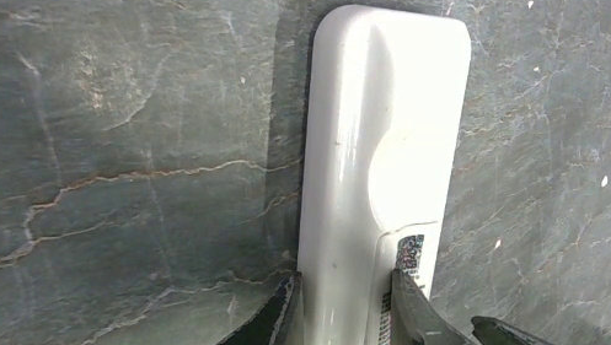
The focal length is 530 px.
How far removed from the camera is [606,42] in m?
0.23

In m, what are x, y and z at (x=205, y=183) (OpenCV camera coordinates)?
(-0.023, 0.003, 0.127)

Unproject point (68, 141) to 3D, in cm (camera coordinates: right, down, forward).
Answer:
(-4.5, -0.6, 10.6)

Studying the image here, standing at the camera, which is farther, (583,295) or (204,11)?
(583,295)

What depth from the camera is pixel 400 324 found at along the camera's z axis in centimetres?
10.6

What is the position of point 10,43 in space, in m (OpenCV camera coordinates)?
(-0.050, -0.022, 0.097)

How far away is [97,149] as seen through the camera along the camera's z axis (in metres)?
0.11

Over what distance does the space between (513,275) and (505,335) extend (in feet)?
0.28

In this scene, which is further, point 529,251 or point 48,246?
point 529,251

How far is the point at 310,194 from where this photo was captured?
14.0cm

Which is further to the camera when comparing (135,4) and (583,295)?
(583,295)

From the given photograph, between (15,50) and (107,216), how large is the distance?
0.04 m

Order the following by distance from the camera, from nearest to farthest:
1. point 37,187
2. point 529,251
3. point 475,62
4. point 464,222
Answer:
point 37,187, point 475,62, point 464,222, point 529,251

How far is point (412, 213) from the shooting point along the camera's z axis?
0.14m

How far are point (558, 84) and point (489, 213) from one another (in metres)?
0.06

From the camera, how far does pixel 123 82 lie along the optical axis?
4.32 inches

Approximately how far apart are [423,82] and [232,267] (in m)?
0.07

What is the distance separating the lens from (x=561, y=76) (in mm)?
212

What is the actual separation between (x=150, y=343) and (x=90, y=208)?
0.128 feet

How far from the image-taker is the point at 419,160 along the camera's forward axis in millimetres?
142

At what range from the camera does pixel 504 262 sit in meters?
0.23

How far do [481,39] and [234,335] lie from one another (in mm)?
128

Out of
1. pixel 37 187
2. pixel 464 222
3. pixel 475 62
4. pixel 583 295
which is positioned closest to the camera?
pixel 37 187
